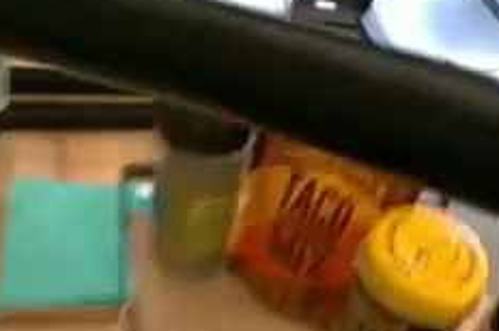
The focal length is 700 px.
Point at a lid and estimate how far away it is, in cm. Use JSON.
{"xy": [422, 258], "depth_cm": 26.0}
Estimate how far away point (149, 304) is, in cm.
34.7
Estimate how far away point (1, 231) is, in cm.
54.3
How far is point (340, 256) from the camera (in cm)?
32.4
